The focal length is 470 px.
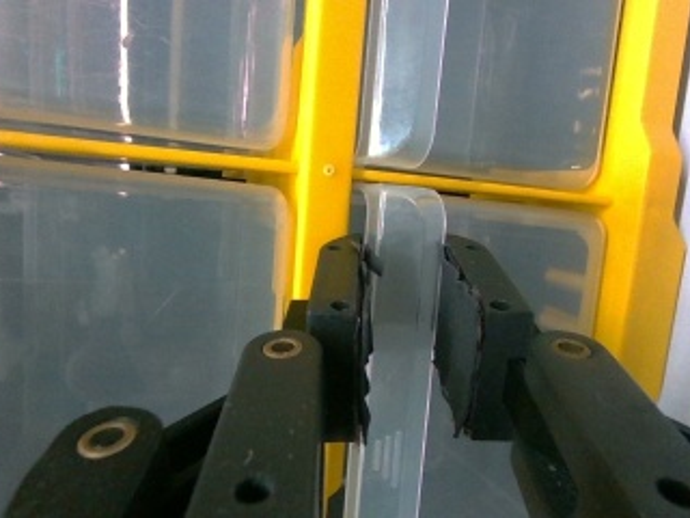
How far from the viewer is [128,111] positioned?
9.2cm

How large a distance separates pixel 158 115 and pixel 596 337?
13.3cm

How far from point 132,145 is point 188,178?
0.039 feet

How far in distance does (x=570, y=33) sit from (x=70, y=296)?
0.459 feet

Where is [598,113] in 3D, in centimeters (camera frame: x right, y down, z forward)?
(7.4, -4.3, 13.4)

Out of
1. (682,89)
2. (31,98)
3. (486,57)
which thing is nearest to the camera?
(31,98)

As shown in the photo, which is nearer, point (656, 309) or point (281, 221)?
point (281, 221)

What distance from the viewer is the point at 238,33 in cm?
9.7

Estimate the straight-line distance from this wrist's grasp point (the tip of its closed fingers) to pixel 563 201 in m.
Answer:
0.06

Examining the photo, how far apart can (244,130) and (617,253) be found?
110 millimetres

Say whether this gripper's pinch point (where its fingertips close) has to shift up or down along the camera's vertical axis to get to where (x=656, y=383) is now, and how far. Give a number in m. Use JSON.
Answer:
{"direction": "down", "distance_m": 0.031}

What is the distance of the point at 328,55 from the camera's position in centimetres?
9.8

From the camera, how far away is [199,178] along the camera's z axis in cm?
9.8

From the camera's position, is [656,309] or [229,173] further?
[656,309]

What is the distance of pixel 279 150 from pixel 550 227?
80 mm

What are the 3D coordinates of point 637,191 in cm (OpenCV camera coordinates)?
(8.3, -1.9, 13.0)

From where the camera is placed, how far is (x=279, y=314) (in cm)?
10.5

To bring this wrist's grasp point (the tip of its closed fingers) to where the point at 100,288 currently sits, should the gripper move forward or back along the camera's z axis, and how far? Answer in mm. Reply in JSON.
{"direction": "back", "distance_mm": 19}

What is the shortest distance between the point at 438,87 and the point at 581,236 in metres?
0.07

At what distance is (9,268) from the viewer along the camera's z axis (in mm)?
88

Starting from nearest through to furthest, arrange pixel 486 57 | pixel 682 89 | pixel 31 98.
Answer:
pixel 31 98, pixel 486 57, pixel 682 89

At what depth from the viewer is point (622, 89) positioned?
133 millimetres

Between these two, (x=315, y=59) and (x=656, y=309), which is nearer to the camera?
(x=315, y=59)

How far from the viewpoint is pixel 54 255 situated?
0.296 ft

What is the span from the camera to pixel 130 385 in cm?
9.4

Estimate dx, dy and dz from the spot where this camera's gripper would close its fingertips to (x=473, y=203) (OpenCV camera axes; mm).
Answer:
(21, -22, 9)

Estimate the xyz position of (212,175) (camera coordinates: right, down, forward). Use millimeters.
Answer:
(-28, -18, 100)
